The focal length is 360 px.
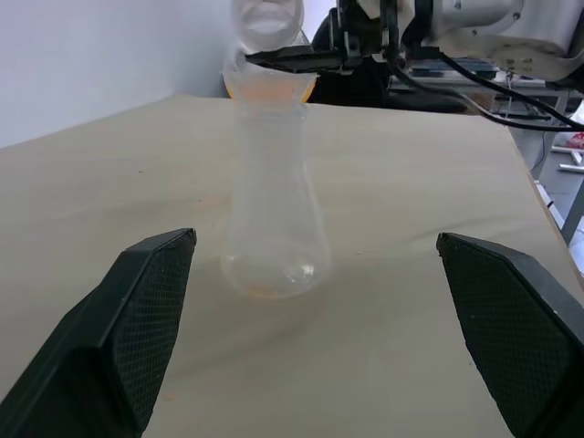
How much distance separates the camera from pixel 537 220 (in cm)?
38.1

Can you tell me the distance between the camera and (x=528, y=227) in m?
0.37

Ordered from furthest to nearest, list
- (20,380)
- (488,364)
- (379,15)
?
(379,15), (488,364), (20,380)

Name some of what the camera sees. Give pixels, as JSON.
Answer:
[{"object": "bottle", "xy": [271, 219]}, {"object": "funnel", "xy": [271, 86]}]

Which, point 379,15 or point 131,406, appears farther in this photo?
point 379,15

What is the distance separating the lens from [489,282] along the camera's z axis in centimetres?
7.7

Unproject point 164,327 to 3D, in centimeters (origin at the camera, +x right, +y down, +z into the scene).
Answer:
(-2.8, 2.3, 7.7)

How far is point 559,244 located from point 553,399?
0.35 m

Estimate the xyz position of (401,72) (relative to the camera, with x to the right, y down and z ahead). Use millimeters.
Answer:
(86, -117, 282)

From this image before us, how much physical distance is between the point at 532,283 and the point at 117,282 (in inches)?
3.05

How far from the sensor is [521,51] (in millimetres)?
272

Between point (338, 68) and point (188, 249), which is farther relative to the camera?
point (338, 68)

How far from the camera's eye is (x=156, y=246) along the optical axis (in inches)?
3.05

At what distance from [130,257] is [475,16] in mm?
293

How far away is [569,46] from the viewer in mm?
261

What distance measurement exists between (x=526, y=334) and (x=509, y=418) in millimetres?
18

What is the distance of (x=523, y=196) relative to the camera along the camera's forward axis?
0.43 metres

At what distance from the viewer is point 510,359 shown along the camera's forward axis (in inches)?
2.75
